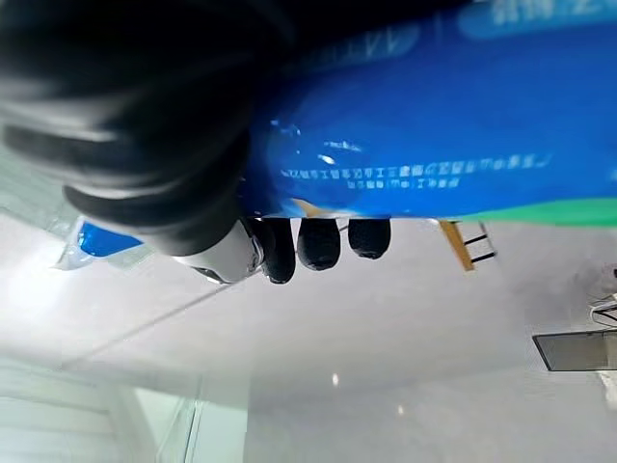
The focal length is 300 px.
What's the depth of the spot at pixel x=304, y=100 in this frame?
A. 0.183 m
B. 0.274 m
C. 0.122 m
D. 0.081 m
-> D
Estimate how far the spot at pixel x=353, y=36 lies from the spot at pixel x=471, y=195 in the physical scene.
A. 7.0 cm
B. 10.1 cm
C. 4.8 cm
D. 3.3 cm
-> C
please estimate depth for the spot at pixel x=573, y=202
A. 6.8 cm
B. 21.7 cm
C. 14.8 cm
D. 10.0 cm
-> A
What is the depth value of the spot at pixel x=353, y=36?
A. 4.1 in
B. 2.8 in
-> B
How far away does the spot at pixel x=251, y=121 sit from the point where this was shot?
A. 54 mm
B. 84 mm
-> B
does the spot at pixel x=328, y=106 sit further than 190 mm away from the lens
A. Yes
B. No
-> B
